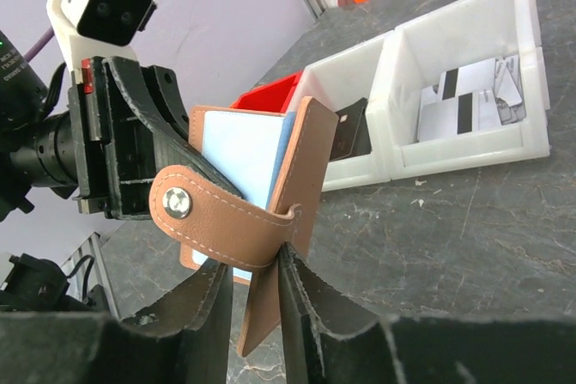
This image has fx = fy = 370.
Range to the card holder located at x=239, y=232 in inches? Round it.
5 inches

